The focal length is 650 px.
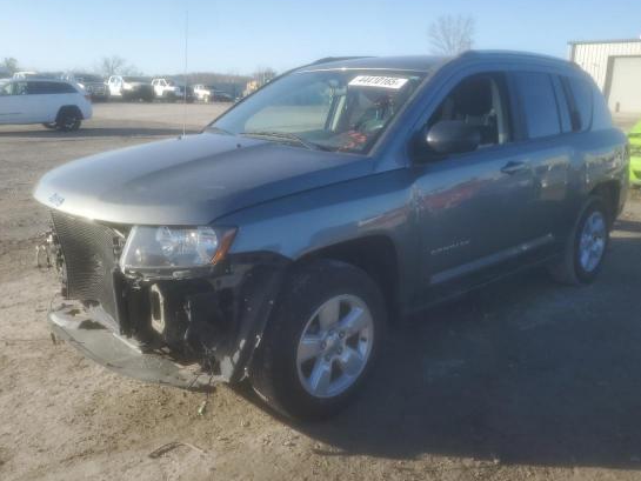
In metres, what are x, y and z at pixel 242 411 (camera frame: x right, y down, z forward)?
(-0.42, 0.93, 3.56)

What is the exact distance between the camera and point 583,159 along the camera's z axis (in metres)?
5.16

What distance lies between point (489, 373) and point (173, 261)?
2163 millimetres

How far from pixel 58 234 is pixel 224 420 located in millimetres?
1342

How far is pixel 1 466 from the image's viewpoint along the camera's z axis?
3051mm

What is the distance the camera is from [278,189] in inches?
120

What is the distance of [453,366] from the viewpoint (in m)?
4.09

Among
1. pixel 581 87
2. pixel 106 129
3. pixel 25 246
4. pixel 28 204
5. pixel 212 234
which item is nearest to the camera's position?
pixel 212 234

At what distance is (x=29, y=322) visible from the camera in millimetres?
4653

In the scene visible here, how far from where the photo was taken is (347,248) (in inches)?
135

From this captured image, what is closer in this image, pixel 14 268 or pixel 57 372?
pixel 57 372

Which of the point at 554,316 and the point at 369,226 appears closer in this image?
the point at 369,226

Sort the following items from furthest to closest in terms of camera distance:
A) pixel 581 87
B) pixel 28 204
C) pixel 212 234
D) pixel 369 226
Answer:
pixel 28 204, pixel 581 87, pixel 369 226, pixel 212 234

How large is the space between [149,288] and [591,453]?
2.27 m

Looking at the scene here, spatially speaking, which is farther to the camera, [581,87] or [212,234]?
[581,87]

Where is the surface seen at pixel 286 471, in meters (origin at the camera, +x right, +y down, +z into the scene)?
(-0.16, 1.08, 3.04)

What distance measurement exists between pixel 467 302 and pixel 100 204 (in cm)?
313

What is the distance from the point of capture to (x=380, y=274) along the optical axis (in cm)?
371

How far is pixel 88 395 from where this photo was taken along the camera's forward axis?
368 centimetres

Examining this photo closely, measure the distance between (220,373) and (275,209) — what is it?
79 centimetres

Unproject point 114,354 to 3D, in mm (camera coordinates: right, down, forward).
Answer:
(-1006, 558, 3197)

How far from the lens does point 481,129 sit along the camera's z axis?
4.33 m

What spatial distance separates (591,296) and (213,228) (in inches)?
149
